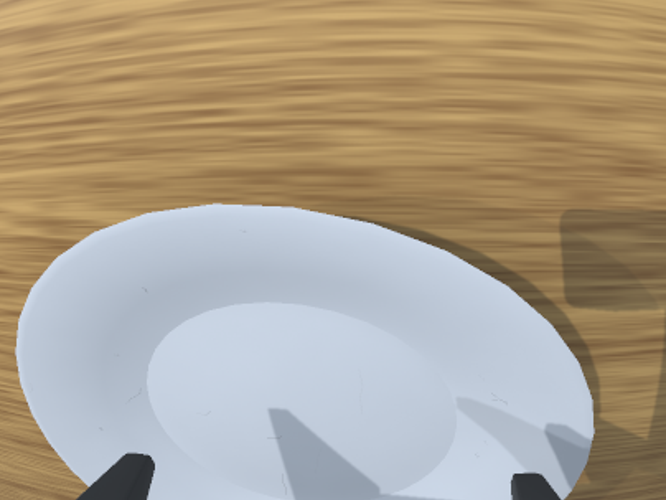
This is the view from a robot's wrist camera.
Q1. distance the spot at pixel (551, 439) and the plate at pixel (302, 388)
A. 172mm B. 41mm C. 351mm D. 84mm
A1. D

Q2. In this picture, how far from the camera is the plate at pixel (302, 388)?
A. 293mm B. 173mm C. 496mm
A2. B

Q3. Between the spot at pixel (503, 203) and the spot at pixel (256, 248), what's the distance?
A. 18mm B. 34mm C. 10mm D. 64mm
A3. D

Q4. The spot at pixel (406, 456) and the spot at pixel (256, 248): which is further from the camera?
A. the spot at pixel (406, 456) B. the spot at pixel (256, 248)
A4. A

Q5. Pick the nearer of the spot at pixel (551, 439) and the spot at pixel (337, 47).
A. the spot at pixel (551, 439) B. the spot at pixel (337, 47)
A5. B

